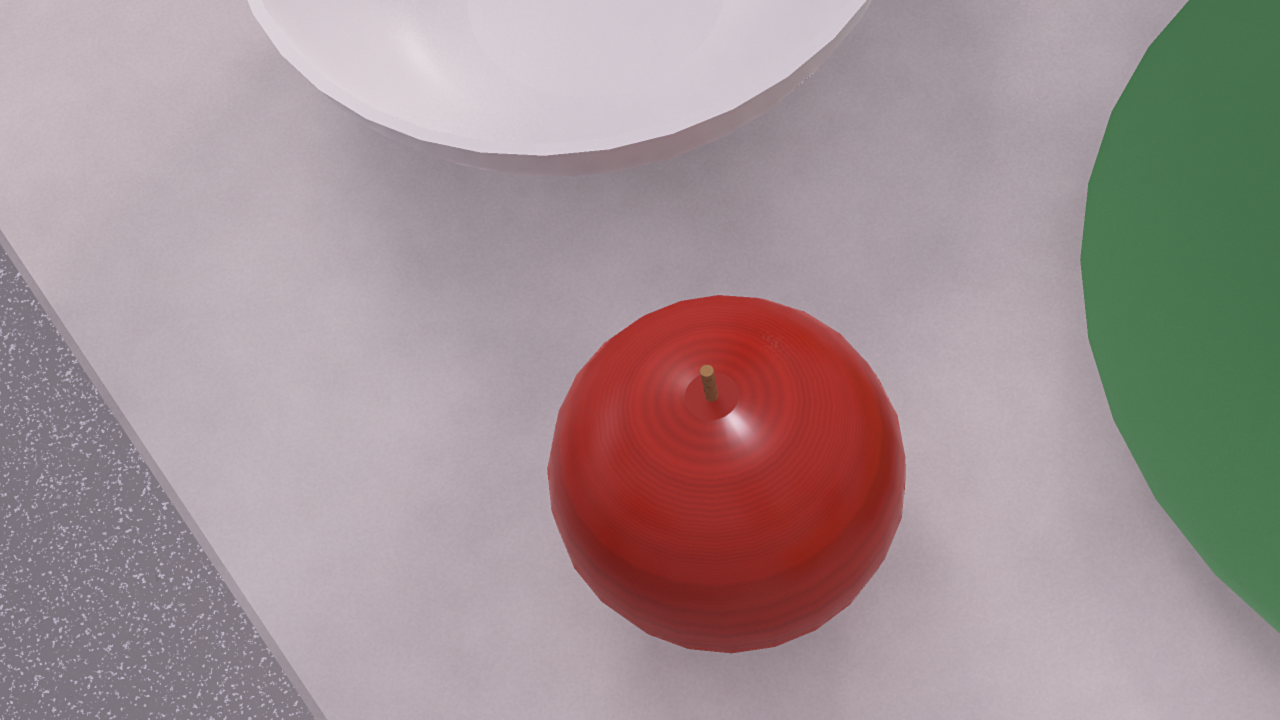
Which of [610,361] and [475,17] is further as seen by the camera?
[475,17]

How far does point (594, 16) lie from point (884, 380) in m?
0.12

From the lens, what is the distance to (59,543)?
1227 mm

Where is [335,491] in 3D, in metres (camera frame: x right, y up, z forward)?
(-0.068, -0.029, 0.515)

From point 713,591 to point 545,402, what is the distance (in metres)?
0.09

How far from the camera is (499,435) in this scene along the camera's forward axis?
517 mm

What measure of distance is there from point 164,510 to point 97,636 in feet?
0.25

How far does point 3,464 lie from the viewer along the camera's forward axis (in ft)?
4.11

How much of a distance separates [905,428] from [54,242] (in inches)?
8.28

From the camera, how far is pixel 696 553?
437 mm

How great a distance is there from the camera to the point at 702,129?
1.625ft

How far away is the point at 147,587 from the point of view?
1208 millimetres

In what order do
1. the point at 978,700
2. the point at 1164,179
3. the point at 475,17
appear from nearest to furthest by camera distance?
1. the point at 978,700
2. the point at 1164,179
3. the point at 475,17

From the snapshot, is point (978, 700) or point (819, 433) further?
point (978, 700)

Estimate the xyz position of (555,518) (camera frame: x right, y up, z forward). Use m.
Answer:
(-0.017, -0.032, 0.463)

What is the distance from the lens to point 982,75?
1.800 feet

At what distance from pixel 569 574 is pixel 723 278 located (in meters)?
0.08

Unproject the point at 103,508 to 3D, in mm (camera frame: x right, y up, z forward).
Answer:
(-287, -79, 1234)

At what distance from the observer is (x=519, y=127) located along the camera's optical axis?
21.62 inches

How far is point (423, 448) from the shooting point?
0.52m

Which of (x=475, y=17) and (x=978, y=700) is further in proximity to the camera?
(x=475, y=17)

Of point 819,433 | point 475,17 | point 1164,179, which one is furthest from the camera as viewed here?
point 475,17

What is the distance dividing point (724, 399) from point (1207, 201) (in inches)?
5.45
